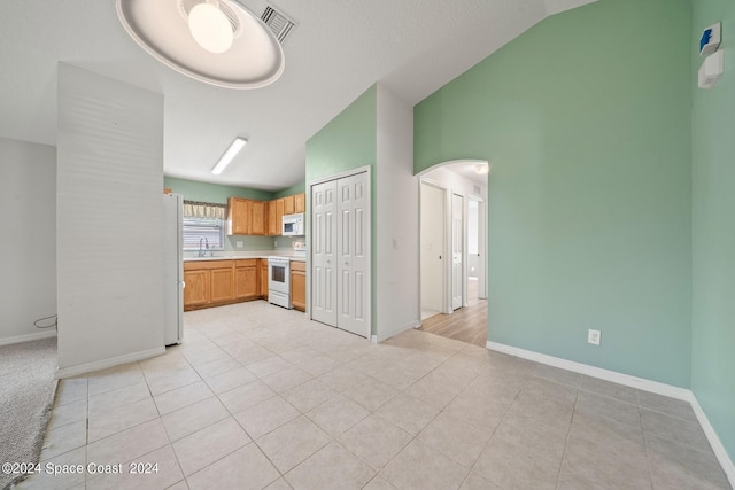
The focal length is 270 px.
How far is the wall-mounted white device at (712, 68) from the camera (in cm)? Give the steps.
Edges: (711, 53), (710, 87)
Physical size ≈ 20.4 cm
Size in pixels = sqrt((711 - 710)^2 + (87 - 53)^2) = 34 px
Distance = focal length * physical size / size in pixels = 270 * 20.4 / 34 = 162.0 cm
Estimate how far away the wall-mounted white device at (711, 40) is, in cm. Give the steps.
Edges: (720, 22), (701, 55)
Physical size ≈ 23.6 cm
Size in pixels = sqrt((720 - 701)^2 + (55 - 22)^2) = 38 px
Distance = focal length * physical size / size in pixels = 270 * 23.6 / 38 = 167.7 cm
